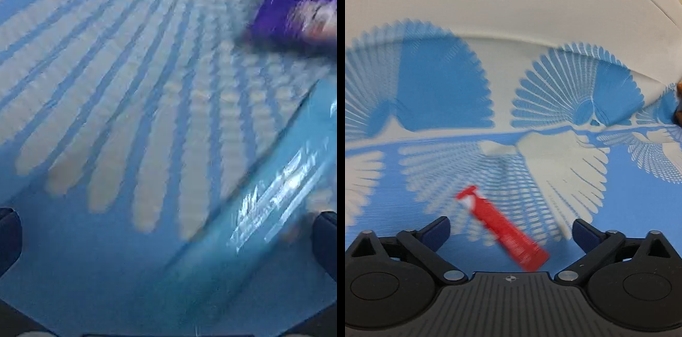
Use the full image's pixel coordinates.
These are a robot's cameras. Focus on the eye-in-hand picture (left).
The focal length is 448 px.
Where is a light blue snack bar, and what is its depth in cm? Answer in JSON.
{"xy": [267, 203], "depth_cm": 13.6}
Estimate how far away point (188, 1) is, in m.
0.162
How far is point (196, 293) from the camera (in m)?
0.128
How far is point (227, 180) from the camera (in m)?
0.140
